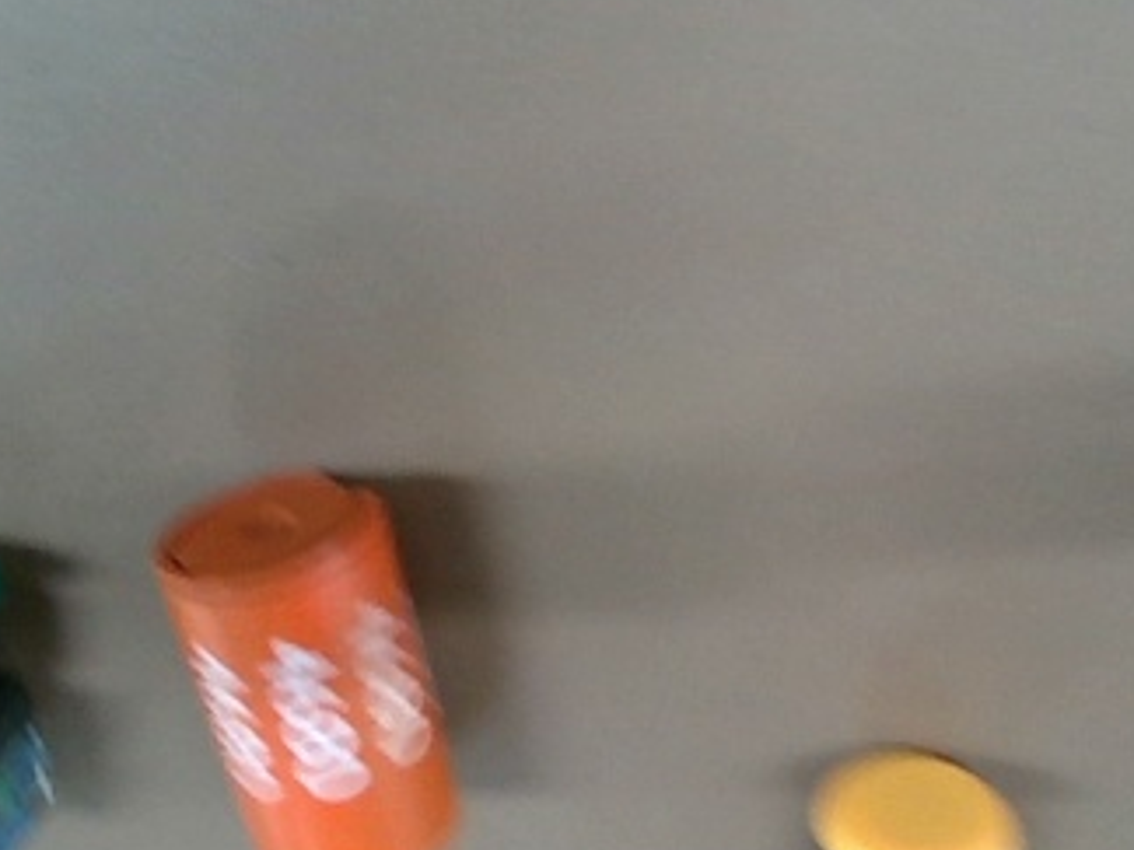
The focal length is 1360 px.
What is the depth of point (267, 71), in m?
0.246
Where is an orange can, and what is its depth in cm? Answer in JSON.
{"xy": [285, 585], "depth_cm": 25.3}
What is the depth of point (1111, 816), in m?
0.292
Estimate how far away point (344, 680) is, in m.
0.263
